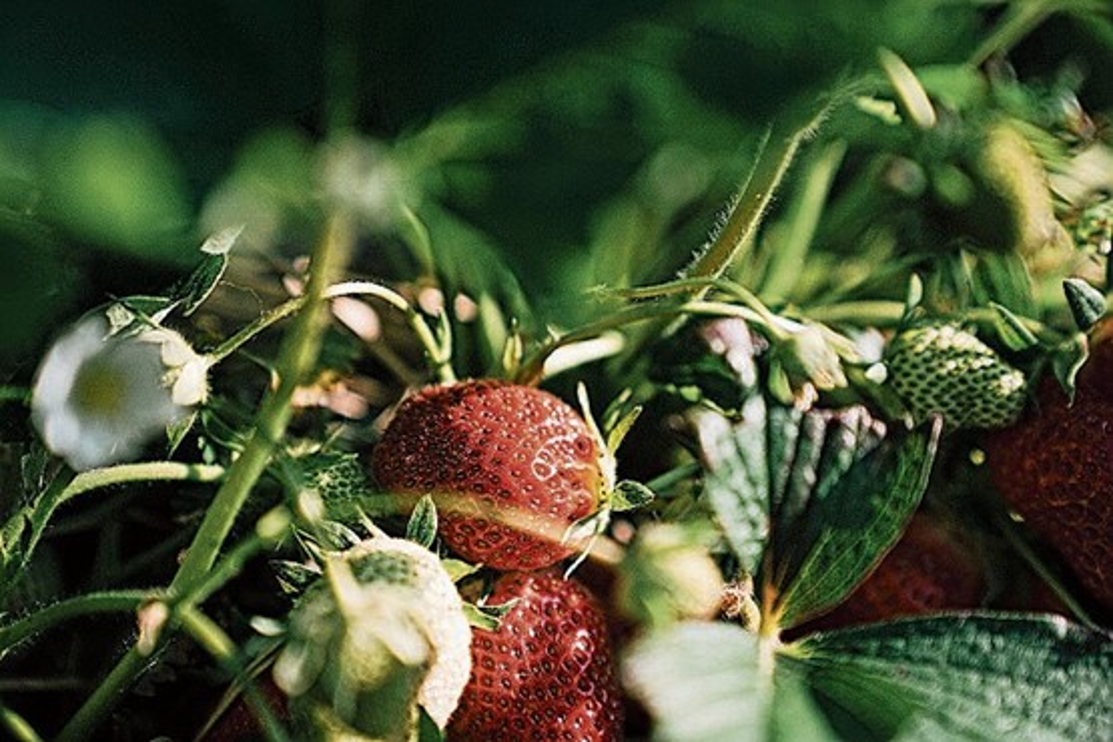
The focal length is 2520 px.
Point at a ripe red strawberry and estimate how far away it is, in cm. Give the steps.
Location: (496, 468)
Endpoints: (390, 424), (594, 510)
Size in pixels = sqrt((594 - 390)^2 + (510 - 424)^2) = 221 px
Real size: about 3.3 cm
Distance = focal length * real size / size in pixels = 2520 * 3.3 / 221 = 37.6 cm
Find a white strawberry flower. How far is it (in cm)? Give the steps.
Location: (113, 392)
Endpoints: (35, 422), (205, 357)
Size in pixels = sqrt((205 - 35)^2 + (422 - 357)^2) = 182 px
Real size: about 2.5 cm
Distance = focal length * real size / size in pixels = 2520 * 2.5 / 182 = 34.6 cm
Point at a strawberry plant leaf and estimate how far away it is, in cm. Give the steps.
Location: (857, 524)
Endpoints: (781, 624), (935, 420)
Size in pixels = sqrt((935 - 781)^2 + (624 - 420)^2) = 256 px
Real size: about 3.9 cm
Distance = focal length * real size / size in pixels = 2520 * 3.9 / 256 = 38.4 cm
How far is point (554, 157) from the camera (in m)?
0.253
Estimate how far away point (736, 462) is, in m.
0.382
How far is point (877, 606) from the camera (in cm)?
40.8
